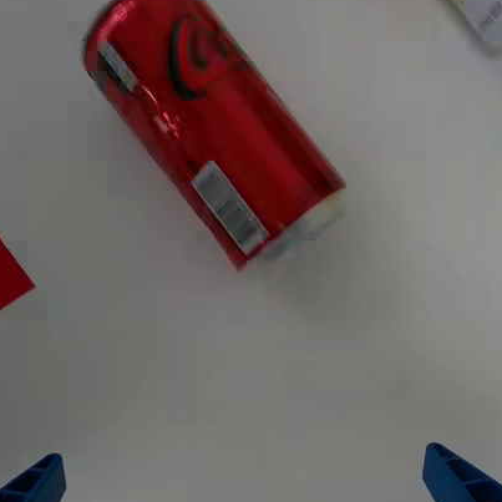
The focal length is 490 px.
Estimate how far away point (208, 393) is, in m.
0.213
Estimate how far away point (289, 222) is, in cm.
16.3
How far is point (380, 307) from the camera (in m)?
0.217
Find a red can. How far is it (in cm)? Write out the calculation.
Position in the image: (212, 135)
Opposite edges: (156, 161), (264, 78)
Apparent span = √((264 - 156)² + (161 - 78)²) = 136 px
Actual span ≈ 4.8 cm
Depth = focal length × actual span / apparent span = 490 × 4.8 / 136 = 17.3 cm
